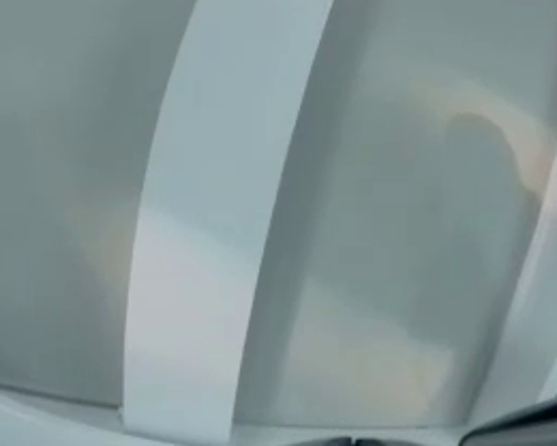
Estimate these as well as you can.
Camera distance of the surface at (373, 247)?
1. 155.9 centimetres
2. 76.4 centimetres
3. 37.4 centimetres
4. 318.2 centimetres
2.
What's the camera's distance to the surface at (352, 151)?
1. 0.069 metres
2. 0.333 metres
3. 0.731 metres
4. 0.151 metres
3.
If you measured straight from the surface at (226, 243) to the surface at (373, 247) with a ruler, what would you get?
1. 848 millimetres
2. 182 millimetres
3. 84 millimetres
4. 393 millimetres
4.
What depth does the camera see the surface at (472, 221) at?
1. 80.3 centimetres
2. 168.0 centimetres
1.
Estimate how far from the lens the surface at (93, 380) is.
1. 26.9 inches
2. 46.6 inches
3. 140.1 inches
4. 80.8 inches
1.
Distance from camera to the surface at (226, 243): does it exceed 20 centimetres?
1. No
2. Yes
2.
